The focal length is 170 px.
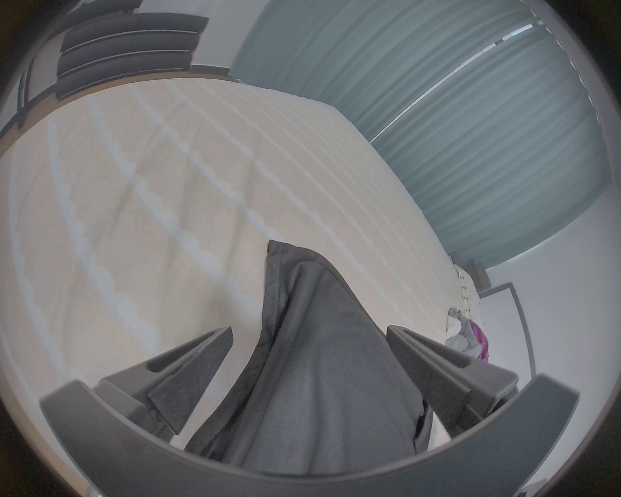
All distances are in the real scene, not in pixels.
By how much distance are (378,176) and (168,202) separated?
687mm

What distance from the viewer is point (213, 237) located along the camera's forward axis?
0.474 ft

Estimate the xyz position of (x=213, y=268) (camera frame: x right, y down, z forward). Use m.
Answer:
(-0.084, 0.017, 0.134)

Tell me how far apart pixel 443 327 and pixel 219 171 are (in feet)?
2.30

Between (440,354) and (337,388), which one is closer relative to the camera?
(440,354)

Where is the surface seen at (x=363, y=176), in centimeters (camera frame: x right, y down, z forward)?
(16.4, -22.1, 48.1)

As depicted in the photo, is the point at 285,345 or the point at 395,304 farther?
the point at 395,304

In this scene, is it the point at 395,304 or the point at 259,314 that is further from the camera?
the point at 395,304

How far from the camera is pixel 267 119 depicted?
0.995 ft

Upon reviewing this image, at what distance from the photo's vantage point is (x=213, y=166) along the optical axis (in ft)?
0.57

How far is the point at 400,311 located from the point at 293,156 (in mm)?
358

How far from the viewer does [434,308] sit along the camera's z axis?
0.43 meters

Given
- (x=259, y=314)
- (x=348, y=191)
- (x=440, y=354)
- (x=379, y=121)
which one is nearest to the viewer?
(x=440, y=354)

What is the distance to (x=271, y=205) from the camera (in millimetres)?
204

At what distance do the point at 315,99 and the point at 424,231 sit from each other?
1312 mm

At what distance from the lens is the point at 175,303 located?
0.340ft

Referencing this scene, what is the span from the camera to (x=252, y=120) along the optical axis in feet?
0.88

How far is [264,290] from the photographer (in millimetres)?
154

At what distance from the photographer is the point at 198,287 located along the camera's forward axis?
119 mm

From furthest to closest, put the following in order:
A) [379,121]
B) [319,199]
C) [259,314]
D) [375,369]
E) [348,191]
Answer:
1. [379,121]
2. [348,191]
3. [319,199]
4. [375,369]
5. [259,314]

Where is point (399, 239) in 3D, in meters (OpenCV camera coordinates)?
(0.253, -0.026, 0.441)

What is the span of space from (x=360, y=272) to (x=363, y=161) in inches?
20.20

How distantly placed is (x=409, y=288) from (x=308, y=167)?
0.35 m
